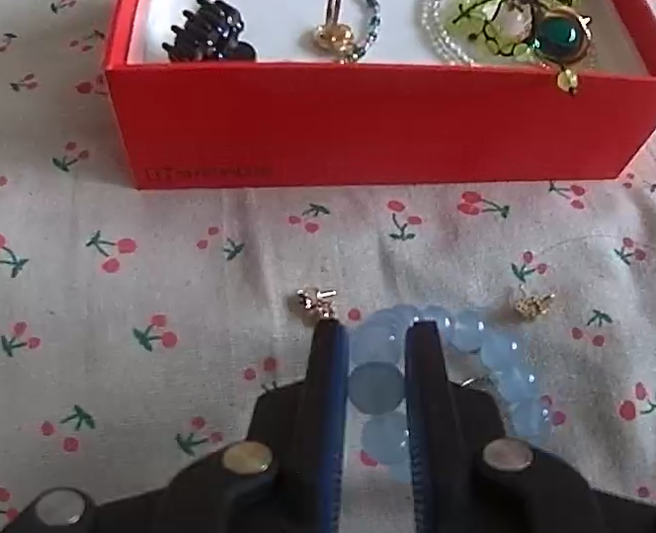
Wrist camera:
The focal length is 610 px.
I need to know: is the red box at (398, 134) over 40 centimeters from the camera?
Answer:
no
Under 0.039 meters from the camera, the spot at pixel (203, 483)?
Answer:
no
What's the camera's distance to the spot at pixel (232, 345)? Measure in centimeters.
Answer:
roughly 16.5 centimeters
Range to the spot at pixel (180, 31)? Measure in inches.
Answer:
roughly 6.0 inches
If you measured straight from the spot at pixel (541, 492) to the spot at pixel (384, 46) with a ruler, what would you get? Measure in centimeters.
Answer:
roughly 14.9 centimeters
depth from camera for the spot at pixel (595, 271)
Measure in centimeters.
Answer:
roughly 18.6 centimeters
